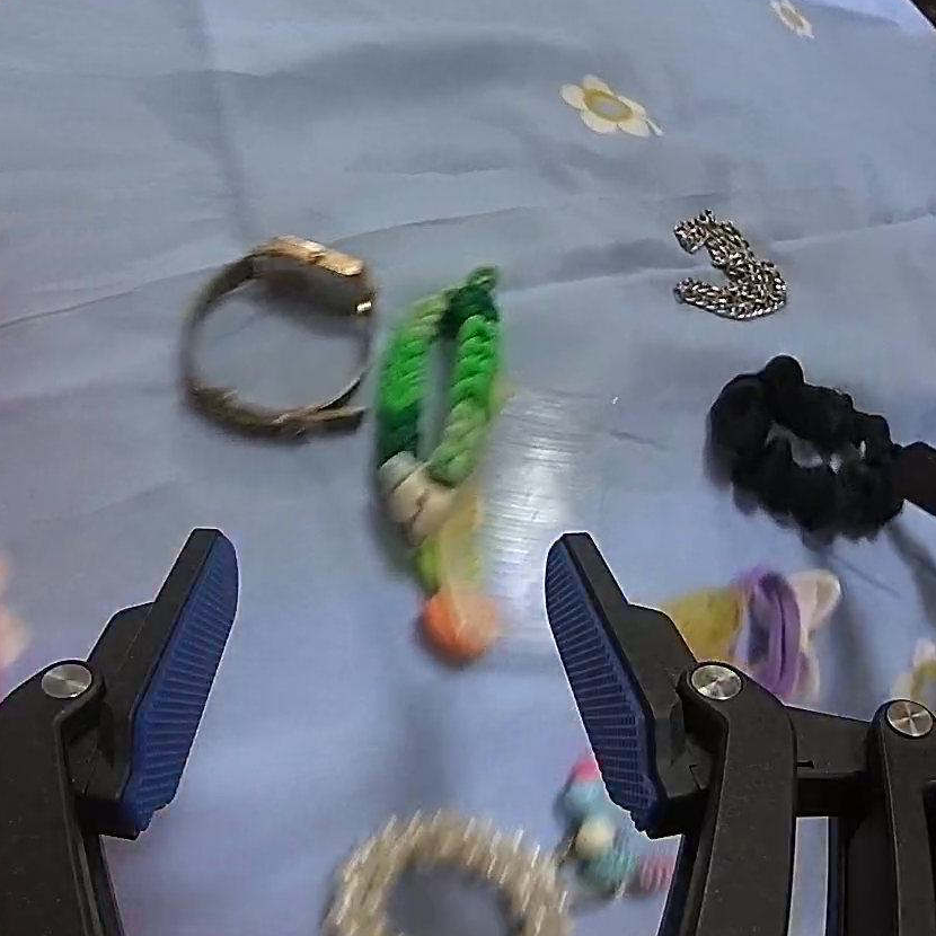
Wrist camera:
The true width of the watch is 5.8 centimetres.
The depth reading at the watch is 21.3 centimetres.
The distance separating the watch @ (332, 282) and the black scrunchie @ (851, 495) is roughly 19.4 centimetres.
